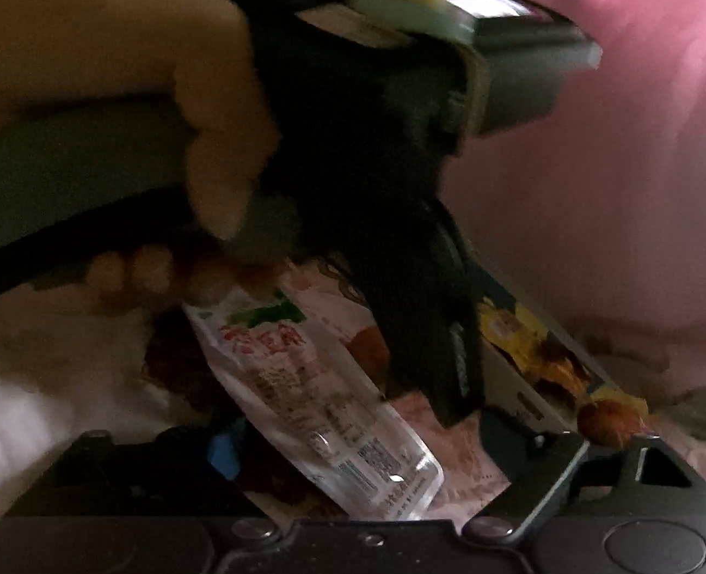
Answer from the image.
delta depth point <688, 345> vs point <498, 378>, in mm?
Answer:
approximately 176 millimeters
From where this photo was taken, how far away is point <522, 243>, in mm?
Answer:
approximately 591 millimeters
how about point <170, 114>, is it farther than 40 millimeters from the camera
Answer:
yes
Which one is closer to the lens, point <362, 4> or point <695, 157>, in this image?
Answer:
point <362, 4>
